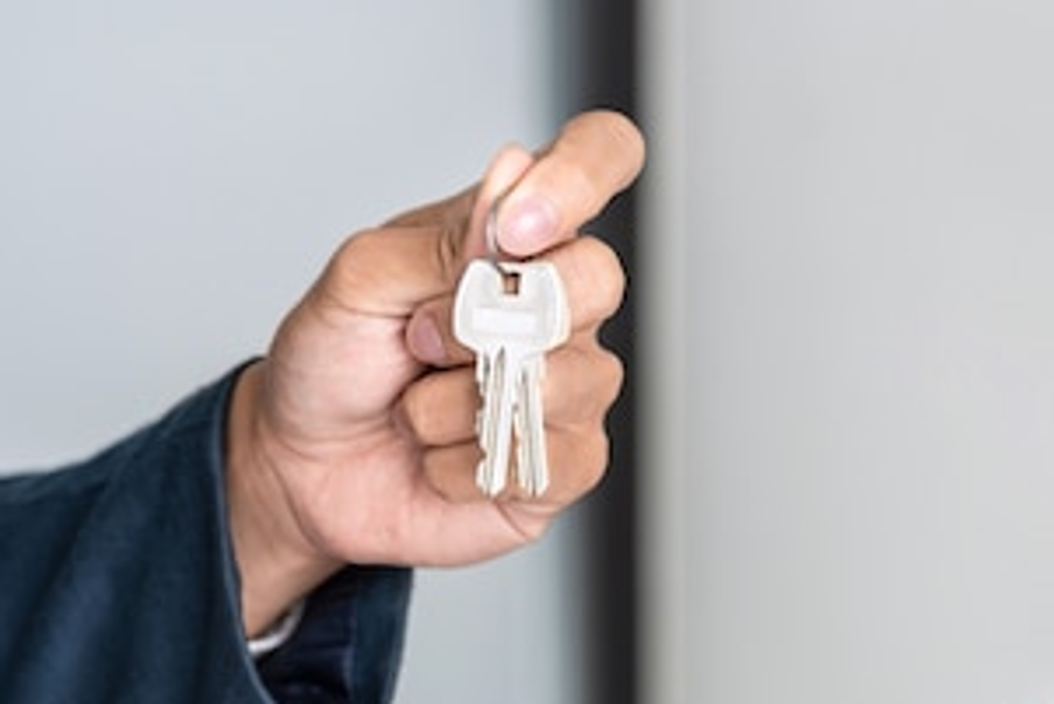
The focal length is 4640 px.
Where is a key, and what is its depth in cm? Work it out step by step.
Pixel: (509, 366)
Opposite edges: (505, 260), (527, 495)
Size in the image = √((527 − 505)² + (495 − 260)²) = 236 px
Physical size ≈ 6.2 cm
Depth = focal length × physical size ÷ size in the image = 4640 × 6.2 ÷ 236 = 121.9 cm
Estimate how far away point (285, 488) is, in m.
1.389
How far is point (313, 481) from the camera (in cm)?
137.6
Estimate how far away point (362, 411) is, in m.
1.349
